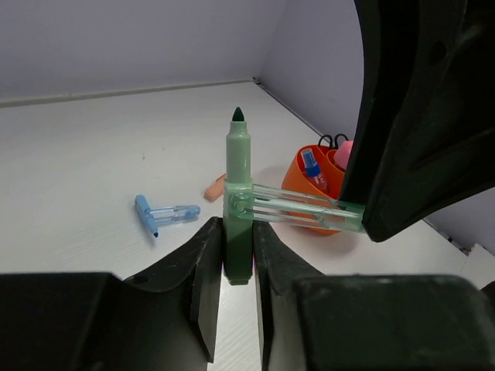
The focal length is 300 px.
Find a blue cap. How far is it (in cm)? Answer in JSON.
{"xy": [312, 168], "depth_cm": 45.3}
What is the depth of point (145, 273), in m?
0.079
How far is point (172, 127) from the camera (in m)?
0.608
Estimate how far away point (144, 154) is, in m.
0.527
